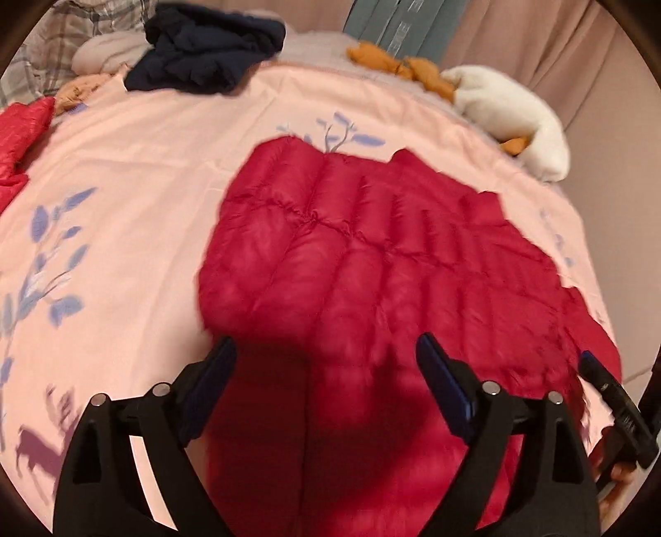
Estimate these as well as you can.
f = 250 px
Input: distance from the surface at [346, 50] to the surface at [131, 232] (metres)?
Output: Somewhere around 0.82m.
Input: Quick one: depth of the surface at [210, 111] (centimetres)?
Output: 30cm or so.
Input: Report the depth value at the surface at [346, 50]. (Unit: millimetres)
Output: Looks like 589mm.
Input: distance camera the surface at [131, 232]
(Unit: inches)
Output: Roughly 7in from the viewpoint.
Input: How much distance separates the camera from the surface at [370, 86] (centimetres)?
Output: 40cm or so.
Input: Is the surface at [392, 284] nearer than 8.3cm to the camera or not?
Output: no
